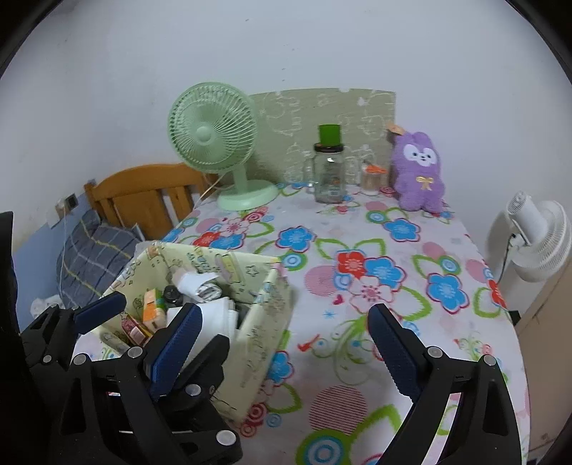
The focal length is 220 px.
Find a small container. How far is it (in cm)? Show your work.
Pixel: (328, 165)
Edges: (313, 164), (344, 163)
Apparent size = √((344 − 313)² + (164 − 163)²) = 31 px
Actual size ≈ 7.0 cm
Depth = focal length × actual size / apparent size = 220 × 7.0 / 31 = 49.7 cm
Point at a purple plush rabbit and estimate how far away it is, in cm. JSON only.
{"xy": [420, 186], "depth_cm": 43.1}
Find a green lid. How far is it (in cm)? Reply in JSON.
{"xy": [330, 133], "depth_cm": 43.5}
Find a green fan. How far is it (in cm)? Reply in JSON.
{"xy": [211, 118], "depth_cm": 37.4}
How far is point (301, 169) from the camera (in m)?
0.636
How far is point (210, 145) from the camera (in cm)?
41.2
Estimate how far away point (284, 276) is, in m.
0.230
